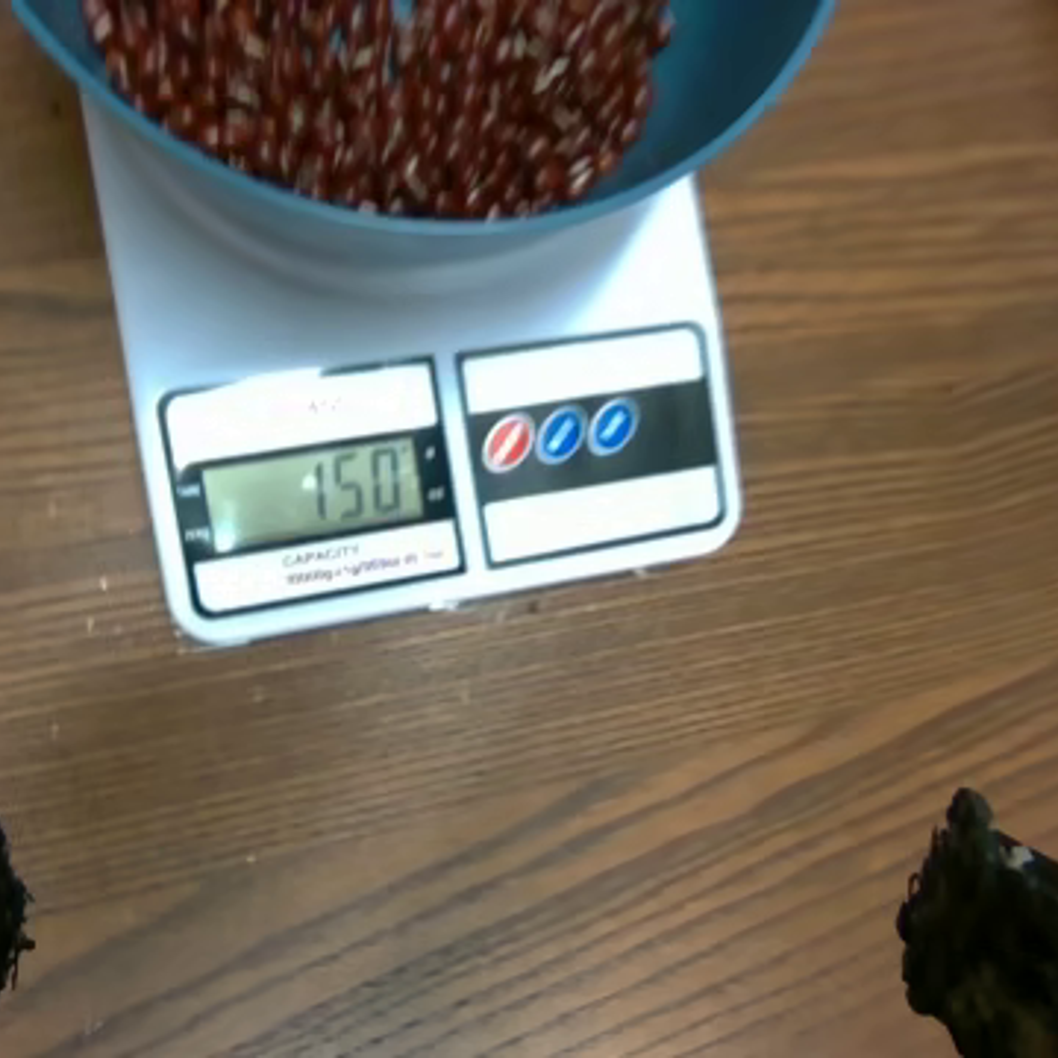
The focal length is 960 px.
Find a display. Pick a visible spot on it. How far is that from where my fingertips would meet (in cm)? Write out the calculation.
Where the fingertips would meet: at (477, 869), depth: about 9.5 cm
Display: at (327, 489), depth: about 23.7 cm
Forward = object depth - fingertip depth = 23.7 - 9.5 = 14.2 cm
Right of the fingertips: about -3.9 cm
Down from the fingertips: about -4.4 cm
Distance = sqrt(forward^2 + right^2 + down^2) = sqrt(14.2^2 + (-3.9)^2 + (-4.4)^2) = 15.4 cm
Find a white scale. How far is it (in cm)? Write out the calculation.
Position in the image: (433, 436)
Edges: (131, 379), (710, 281)
Apparent size = sqrt((710 - 131)^2 + (379 - 281)^2) = 587 px
Actual size: about 15.1 cm
Distance = focal length * actual size / apparent size = 960 * 15.1 / 587 = 24.7 cm
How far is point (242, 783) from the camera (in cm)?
24.7
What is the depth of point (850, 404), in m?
0.29
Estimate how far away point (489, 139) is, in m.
0.21
